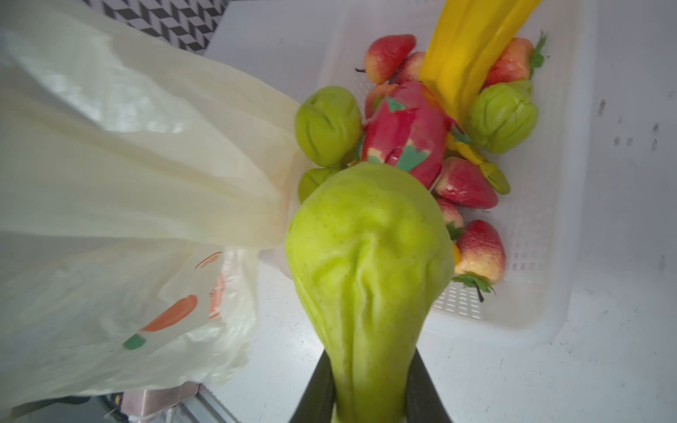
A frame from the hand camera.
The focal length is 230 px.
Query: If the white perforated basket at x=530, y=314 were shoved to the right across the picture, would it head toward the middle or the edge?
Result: The edge
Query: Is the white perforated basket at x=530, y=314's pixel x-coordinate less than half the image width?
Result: No
